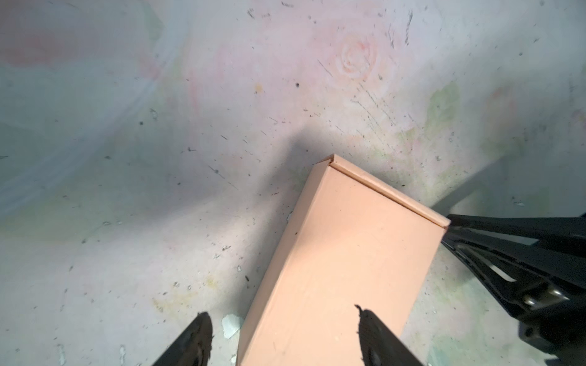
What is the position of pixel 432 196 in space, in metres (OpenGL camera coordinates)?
(0.130, -0.013, -0.198)

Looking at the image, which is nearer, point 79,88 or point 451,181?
point 79,88

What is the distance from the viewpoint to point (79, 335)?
0.502 ft

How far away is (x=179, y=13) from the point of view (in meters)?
0.16

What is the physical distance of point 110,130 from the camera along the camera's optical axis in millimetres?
156

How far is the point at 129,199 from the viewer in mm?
158

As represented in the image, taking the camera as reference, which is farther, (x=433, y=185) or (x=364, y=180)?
(x=433, y=185)

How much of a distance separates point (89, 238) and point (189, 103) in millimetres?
126

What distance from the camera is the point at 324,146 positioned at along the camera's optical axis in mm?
182

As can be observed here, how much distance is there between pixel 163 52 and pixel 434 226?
0.772 feet

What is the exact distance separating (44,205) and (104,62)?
0.363 feet

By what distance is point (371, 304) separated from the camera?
0.14 m

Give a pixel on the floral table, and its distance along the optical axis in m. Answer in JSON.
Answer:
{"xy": [124, 190], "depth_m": 0.158}

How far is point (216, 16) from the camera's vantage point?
0.550ft

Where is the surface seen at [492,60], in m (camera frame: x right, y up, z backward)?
(0.183, 0.105, -0.206)

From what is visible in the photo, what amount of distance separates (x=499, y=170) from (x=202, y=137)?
0.28 metres

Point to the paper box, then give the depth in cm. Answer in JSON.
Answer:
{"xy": [342, 264], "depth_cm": 13.8}

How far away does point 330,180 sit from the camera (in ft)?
0.45

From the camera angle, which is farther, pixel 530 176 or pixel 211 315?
pixel 530 176
